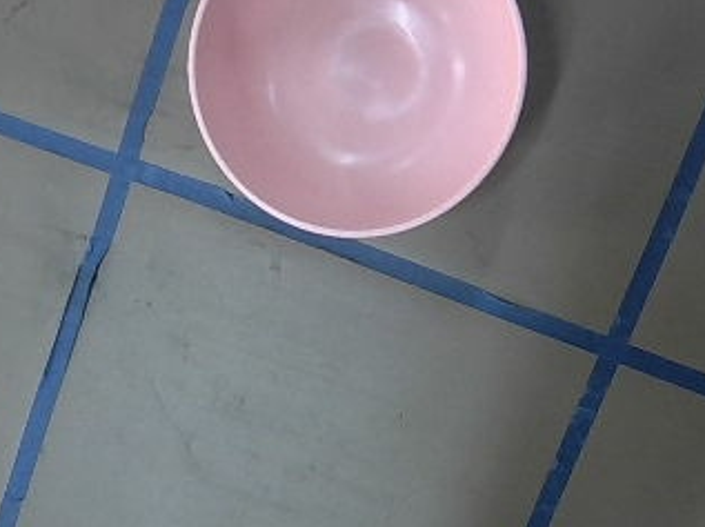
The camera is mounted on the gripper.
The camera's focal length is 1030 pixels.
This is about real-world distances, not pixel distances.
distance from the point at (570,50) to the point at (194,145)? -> I get 175 mm.
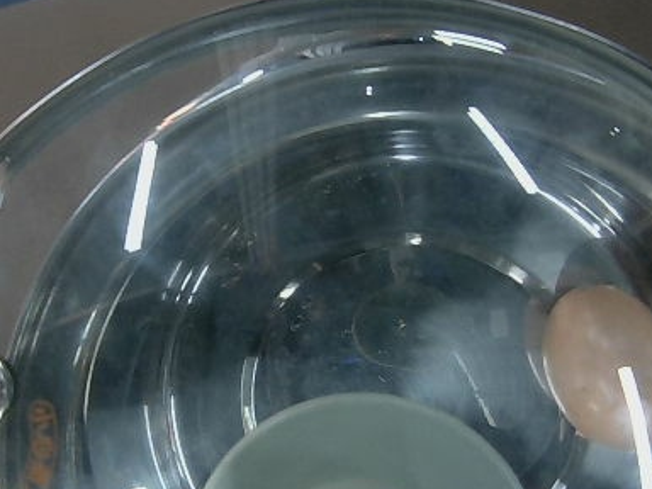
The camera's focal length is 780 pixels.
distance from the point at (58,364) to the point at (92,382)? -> I get 11 mm.
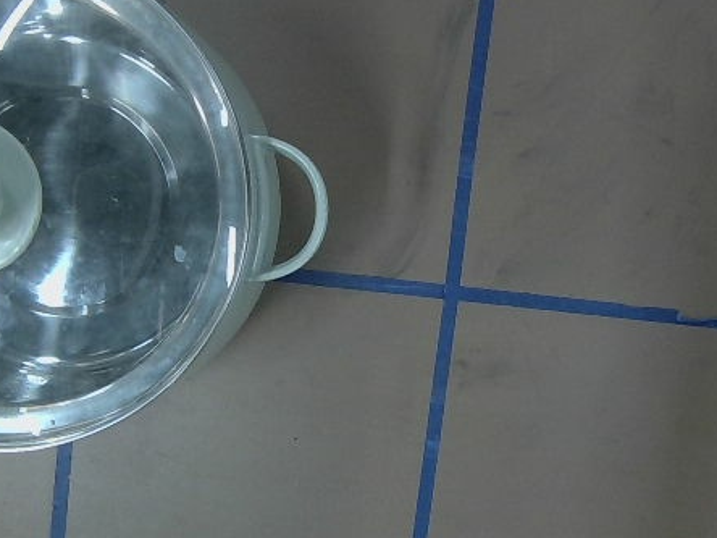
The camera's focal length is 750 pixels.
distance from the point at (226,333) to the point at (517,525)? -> I get 249 mm.
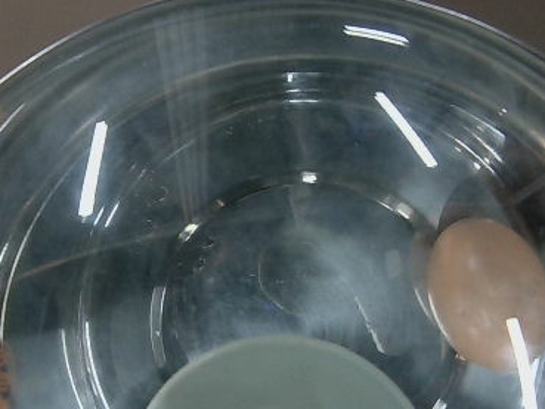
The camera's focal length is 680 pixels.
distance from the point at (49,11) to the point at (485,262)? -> I get 231 mm.
